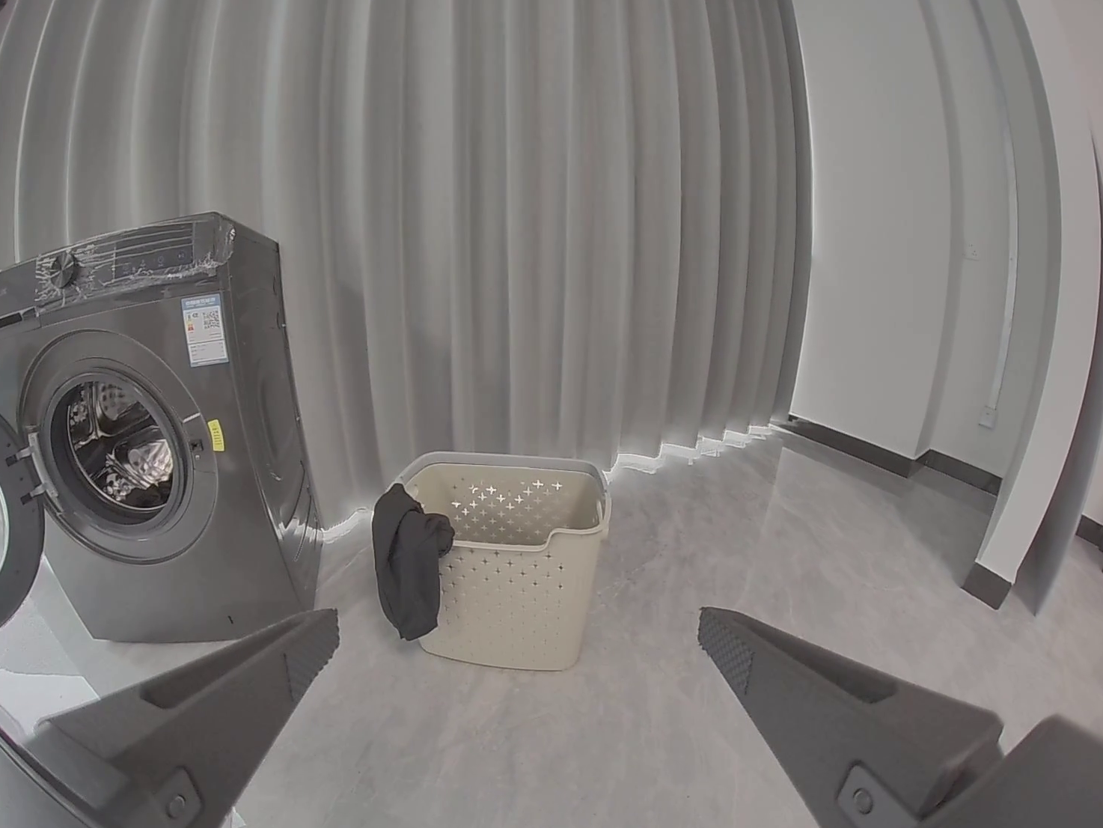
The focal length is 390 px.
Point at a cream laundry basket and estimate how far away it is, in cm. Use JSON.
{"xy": [520, 592], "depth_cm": 60.2}
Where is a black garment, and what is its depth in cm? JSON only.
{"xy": [410, 564], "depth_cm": 54.8}
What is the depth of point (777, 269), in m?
1.551
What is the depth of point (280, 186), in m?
0.783
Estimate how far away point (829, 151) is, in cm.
134.6
